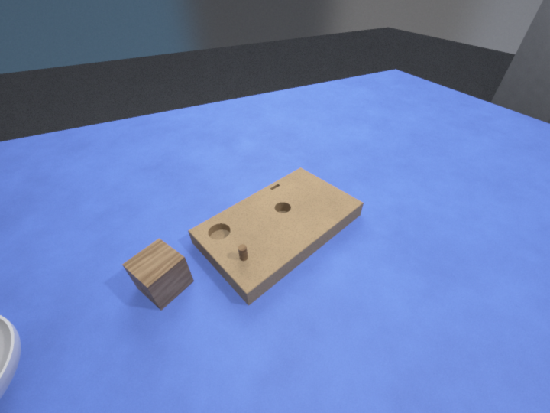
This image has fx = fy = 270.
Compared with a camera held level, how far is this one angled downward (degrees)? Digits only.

42

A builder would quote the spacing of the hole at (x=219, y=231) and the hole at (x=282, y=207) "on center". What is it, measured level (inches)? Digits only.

3

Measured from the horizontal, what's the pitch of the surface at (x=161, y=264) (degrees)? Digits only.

0

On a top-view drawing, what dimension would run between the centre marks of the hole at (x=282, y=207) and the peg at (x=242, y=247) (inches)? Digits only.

3

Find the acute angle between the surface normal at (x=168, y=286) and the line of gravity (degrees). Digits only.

90

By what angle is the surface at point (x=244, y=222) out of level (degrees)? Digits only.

0

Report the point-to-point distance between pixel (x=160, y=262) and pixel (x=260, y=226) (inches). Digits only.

4

